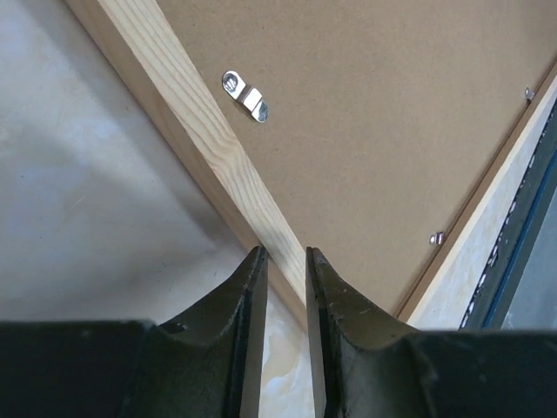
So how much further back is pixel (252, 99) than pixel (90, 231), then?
2.2 cm, approximately.

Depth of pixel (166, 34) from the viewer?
About 10.6 cm from the camera.

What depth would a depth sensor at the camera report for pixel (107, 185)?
About 12.2 cm.

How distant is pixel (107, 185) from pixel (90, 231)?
Around 1.6 cm.

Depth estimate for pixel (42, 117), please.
Somewhere near 10.7 cm.

